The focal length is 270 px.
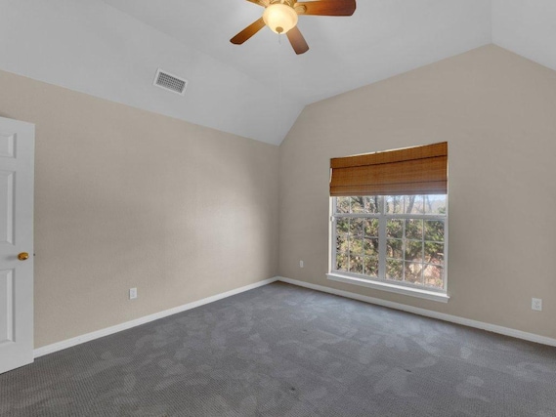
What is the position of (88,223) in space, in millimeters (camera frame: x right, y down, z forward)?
(-1852, 143, 2653)

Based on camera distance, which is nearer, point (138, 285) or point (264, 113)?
point (138, 285)

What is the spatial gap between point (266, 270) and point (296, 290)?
659 mm

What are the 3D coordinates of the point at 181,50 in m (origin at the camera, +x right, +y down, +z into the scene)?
(-0.98, -1.60, 2.73)

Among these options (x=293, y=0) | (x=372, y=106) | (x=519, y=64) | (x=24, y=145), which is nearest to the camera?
(x=293, y=0)

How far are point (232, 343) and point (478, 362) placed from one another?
214 centimetres

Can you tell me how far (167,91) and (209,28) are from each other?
0.84 m

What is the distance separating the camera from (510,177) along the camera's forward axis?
8.82ft

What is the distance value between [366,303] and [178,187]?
9.54 feet

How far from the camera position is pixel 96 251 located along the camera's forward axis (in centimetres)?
270

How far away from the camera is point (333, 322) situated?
3.03 metres

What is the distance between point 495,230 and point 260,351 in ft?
8.74

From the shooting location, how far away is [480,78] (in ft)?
9.27

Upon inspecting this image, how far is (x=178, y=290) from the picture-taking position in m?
3.36

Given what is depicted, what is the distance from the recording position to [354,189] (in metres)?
3.80

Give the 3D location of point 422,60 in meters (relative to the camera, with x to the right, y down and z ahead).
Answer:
(1.64, -1.69, 3.03)

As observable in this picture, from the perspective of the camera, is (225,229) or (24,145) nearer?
(24,145)

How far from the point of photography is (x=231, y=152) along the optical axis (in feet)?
13.1

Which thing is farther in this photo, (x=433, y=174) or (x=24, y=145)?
(x=433, y=174)

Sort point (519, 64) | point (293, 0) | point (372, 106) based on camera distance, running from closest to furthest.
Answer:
1. point (293, 0)
2. point (519, 64)
3. point (372, 106)

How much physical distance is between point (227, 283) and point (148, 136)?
2.23m

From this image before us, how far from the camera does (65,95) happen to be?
8.20 feet

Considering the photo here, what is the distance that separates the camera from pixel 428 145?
3.17 meters
